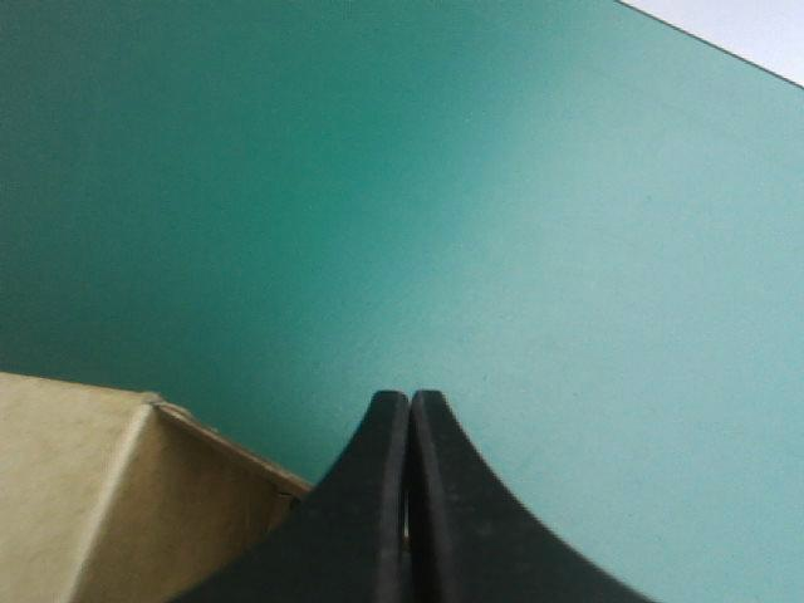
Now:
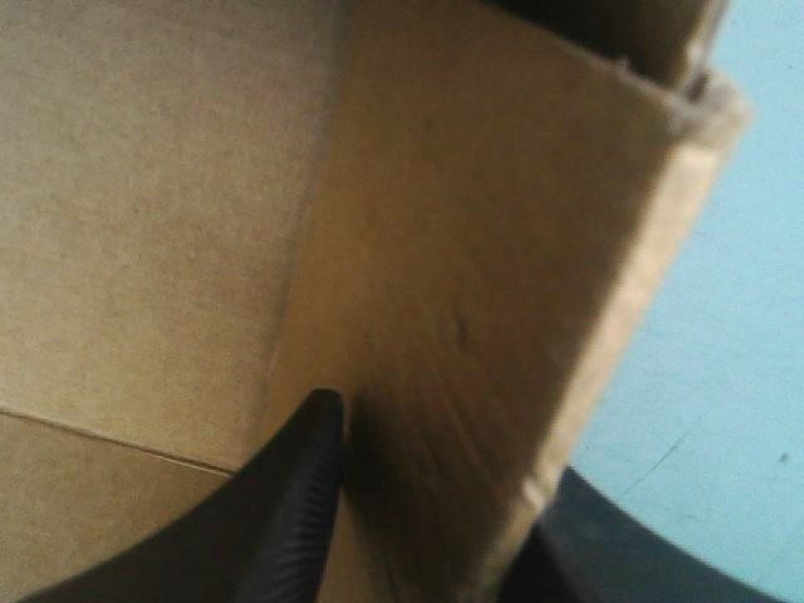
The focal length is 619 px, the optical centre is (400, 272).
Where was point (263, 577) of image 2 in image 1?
on the gripper
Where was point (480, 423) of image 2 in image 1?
on the gripper
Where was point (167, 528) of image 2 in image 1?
on the gripper
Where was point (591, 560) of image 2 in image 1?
on the gripper
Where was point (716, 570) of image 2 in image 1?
on the gripper
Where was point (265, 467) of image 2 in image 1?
on the gripper
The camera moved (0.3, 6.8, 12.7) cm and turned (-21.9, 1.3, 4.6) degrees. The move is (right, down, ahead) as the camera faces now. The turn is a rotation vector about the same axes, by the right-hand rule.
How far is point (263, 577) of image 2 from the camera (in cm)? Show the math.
Match in image 1: it moves with the camera, so can't triangulate
Depth ≈ 6.3 cm
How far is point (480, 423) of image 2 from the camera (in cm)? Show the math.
Match in image 1: it moves with the camera, so can't triangulate
Depth ≈ 9.2 cm
